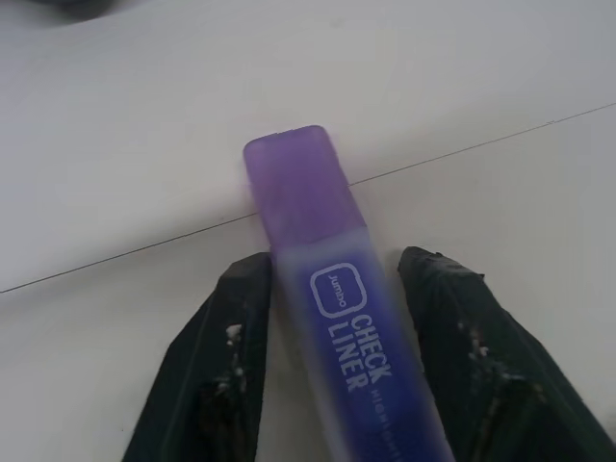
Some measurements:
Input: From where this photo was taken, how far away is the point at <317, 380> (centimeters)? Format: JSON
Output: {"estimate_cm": 8.9}
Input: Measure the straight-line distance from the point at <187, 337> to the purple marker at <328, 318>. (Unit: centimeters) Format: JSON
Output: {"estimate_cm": 3.5}
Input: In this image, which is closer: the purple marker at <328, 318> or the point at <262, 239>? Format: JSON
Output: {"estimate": "purple marker at <328, 318>"}
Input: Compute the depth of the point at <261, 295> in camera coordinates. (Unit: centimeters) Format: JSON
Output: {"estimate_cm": 8.8}
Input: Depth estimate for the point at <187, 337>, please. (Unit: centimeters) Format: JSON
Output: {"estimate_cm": 6.8}
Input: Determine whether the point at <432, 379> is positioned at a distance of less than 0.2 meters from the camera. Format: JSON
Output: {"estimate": true}
